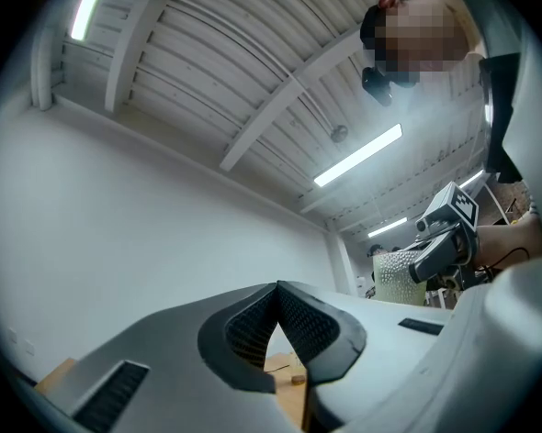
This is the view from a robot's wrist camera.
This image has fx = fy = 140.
The surface at (187, 128) nearer to the lens than the surface at (309, 225)? Reply YES or NO.
YES.
How much distance lies between the surface at (321, 87) and the surface at (306, 226), point to point, in feet? No need to be exact.
7
Pick the nearer of the surface at (314, 254) and the surface at (172, 161).
surface at (172, 161)
Depth estimate for the surface at (321, 87), please. Use feet. No need to be exact.
3
